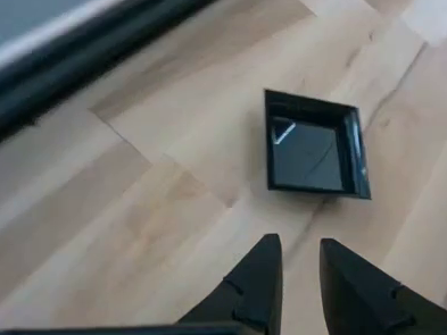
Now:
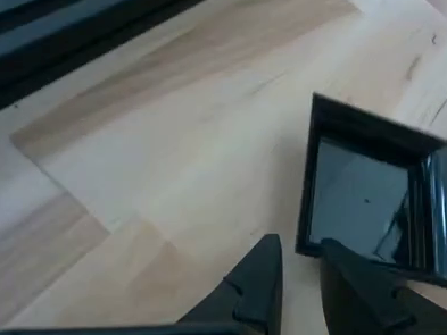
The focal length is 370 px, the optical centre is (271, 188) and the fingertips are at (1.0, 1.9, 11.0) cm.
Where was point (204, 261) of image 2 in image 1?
[207, 184]
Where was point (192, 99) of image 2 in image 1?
[198, 82]
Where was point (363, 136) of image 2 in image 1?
[302, 111]
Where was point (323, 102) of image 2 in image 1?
[272, 93]
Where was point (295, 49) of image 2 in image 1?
[266, 46]
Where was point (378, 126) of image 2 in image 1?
[312, 104]
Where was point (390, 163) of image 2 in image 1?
[322, 126]
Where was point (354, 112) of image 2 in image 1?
[294, 98]
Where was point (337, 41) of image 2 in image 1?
[296, 39]
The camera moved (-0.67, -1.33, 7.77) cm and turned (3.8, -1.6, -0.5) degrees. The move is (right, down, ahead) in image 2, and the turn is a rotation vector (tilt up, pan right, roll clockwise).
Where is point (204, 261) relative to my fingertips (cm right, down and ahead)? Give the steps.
Same point in image 1: (207, 184)
Lens distortion: small
With the camera's turn undone = (207, 184) rotated by (-3.8, 1.6, 0.5) degrees = (217, 208)
Parallax in y = 208 - 261 = -53 px
Pixels from centre = 208 - 188 = 20 px
Depth = (focal length * move down - pixels from centre * move ahead) / parallax = (370 * (-1.33) - 20 * 7.77) / (-53) = (-492.1 - 155.4) / (-53) = -647.5 / (-53) = 12.2 cm
Right of the camera = (x - centre x) * depth / focal length = (204 - 271) * 12.2 / 370 = -2.2 cm
Down from the camera = (y - centre y) * depth / focal length = (261 - 188) * 12.2 / 370 = 2.4 cm
Offset = (right, down, depth) - fingertips = (-2.2, 2.4, 12.2) - (1.0, 1.9, 11.0) = (-3.2, 0.5, 1.2) cm
Between the fingers? maybe
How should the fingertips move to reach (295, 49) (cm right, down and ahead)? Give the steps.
Same point in image 1: (266, 46)
Lens distortion: small
With the camera's turn undone = (266, 46) rotated by (-3.8, 1.6, 0.5) degrees = (277, 73)
Parallax in y = 73 - 49 = 24 px
Pixels from centre = 73 - 188 = -115 px
Depth = (focal length * move down - pixels from centre * move ahead) / parallax = (370 * (-1.33) - (-115) * 7.77) / 24 = (-492.1 - (-893.55)) / 24 = 401.45 / 24 = 16.7 cm
Right of the camera = (x - centre x) * depth / focal length = (295 - 271) * 16.7 / 370 = 1.1 cm
Down from the camera = (y - centre y) * depth / focal length = (49 - 188) * 16.7 / 370 = -6.3 cm
Offset = (right, down, depth) - fingertips = (1.1, -6.3, 16.7) - (1.0, 1.9, 11.0) = (0.1, -8.2, 5.7) cm
Between the fingers? no
